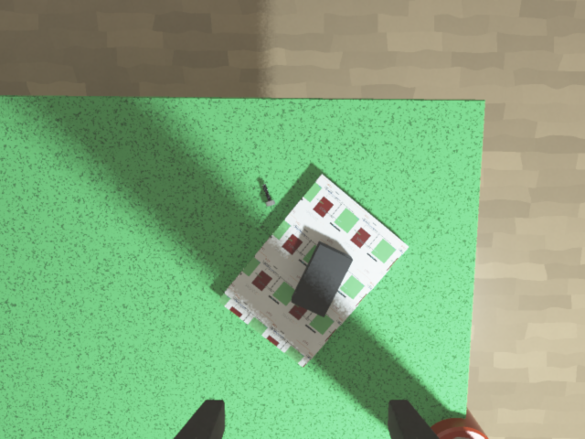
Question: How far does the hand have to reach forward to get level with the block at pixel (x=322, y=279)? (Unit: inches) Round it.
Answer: 11 in

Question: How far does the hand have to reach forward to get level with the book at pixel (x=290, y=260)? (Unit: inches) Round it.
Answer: 12 in

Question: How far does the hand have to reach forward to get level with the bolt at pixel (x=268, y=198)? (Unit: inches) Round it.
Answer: 12 in

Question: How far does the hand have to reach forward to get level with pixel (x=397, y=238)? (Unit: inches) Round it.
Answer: 12 in

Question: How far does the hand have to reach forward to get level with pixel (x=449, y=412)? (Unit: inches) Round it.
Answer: 12 in

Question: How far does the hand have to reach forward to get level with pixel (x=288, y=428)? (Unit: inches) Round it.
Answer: 12 in

